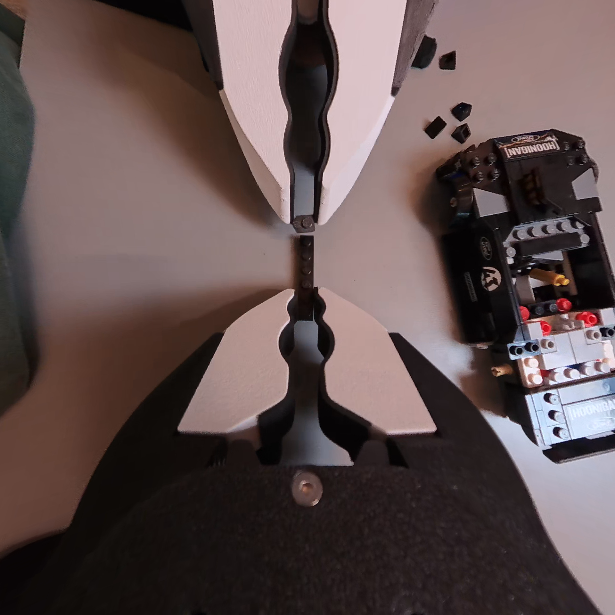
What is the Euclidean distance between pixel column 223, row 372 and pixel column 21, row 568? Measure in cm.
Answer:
15.5 cm.
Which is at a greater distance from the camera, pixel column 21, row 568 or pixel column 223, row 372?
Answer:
Pixel column 21, row 568.
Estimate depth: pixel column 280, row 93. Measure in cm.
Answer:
9.7 cm.
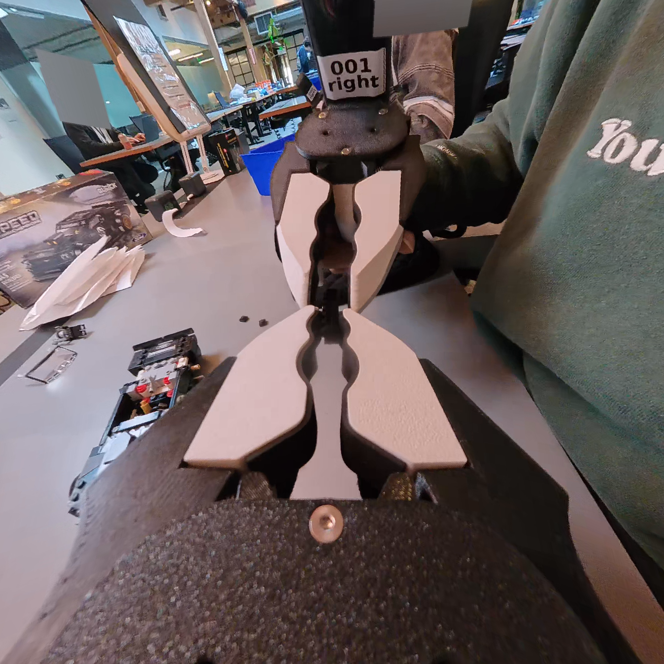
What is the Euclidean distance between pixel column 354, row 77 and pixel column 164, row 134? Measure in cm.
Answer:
407.5 cm.
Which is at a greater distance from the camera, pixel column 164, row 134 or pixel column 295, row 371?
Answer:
Pixel column 164, row 134.
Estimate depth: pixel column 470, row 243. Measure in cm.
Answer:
41.2 cm.
